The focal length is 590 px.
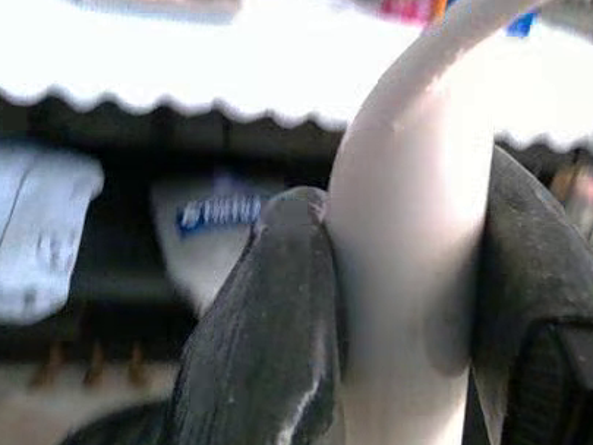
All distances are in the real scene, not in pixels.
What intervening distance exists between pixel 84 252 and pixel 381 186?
0.693m

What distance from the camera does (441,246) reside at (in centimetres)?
7.3

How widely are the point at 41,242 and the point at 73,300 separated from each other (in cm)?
7.7

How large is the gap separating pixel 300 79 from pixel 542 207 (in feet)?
1.955

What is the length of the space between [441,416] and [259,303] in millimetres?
42

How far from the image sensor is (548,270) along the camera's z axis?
0.213ft

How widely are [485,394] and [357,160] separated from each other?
0.034 metres

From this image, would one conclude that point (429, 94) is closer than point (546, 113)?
Yes

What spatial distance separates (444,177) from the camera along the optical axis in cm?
6.9

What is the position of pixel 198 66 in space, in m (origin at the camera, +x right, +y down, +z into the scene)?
(-0.105, -0.168, 0.626)

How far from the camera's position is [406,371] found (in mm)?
83

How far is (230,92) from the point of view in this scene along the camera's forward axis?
64.1cm

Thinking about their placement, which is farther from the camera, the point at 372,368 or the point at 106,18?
the point at 106,18

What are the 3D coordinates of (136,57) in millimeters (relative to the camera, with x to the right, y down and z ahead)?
(-168, -174, 613)

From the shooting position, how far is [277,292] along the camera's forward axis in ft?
0.214

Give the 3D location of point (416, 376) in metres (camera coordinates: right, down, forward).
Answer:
(0.017, 0.022, 0.084)

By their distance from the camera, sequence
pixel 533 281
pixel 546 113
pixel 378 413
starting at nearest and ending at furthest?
1. pixel 533 281
2. pixel 378 413
3. pixel 546 113

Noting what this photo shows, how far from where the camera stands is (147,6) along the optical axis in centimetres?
59.6

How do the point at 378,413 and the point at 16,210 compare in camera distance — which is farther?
the point at 16,210

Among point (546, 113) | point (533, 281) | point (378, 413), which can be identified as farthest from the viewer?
point (546, 113)

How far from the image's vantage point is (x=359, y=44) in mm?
649

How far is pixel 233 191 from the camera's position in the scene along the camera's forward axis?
786 mm

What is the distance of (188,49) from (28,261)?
0.282 meters
